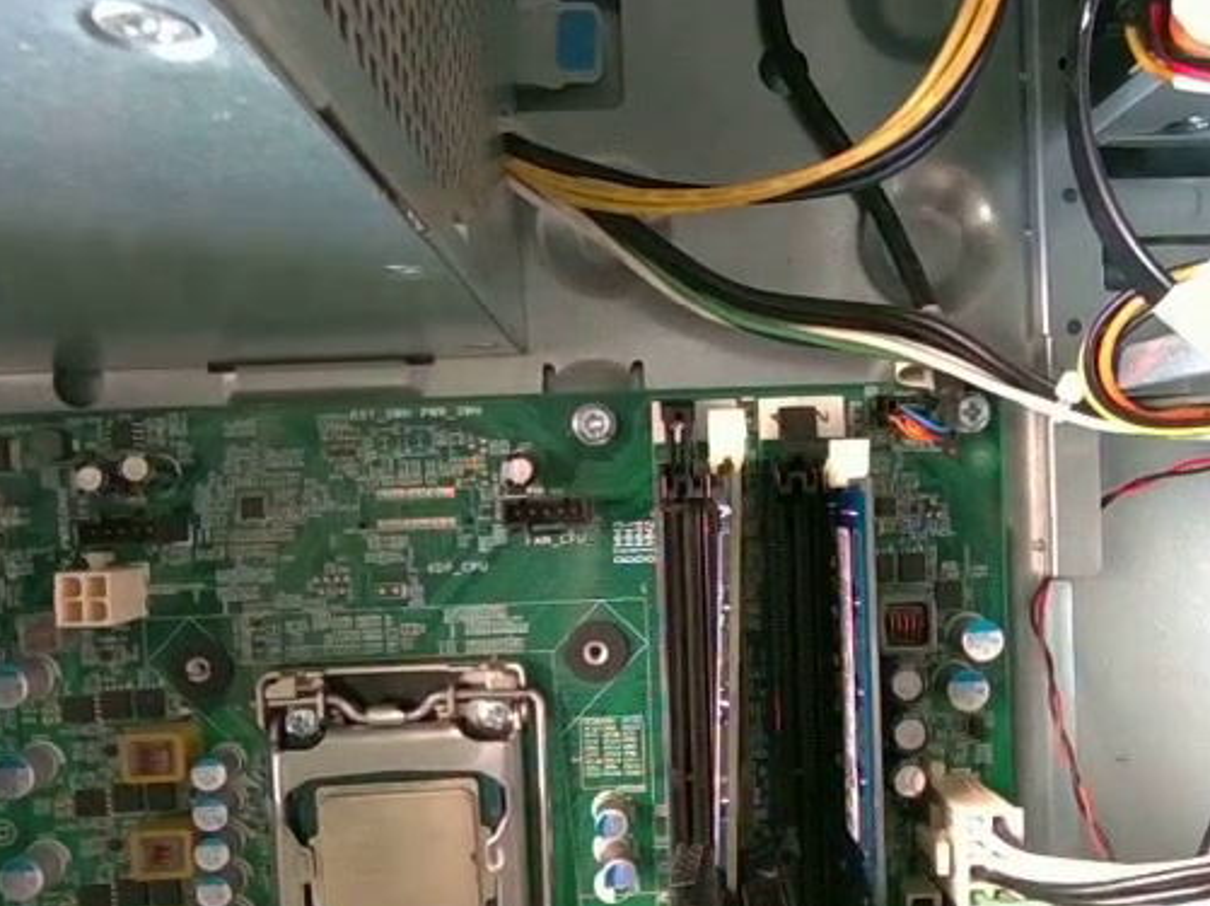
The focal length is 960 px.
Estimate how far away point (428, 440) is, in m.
0.183
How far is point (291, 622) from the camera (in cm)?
18.2
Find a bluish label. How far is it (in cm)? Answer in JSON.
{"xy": [981, 639], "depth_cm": 17.9}
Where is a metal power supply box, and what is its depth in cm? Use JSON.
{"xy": [167, 163], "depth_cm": 7.4}
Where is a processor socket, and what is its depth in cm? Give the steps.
Position in the image: (394, 863)
Endpoints: (313, 876), (485, 865)
Size in pixels = √((485 − 313)² + (876 − 865)²) = 172 px
True size ≈ 3.2 cm
Distance = focal length × true size / size in pixels = 960 × 3.2 / 172 = 17.9 cm
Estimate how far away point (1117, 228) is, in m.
0.126
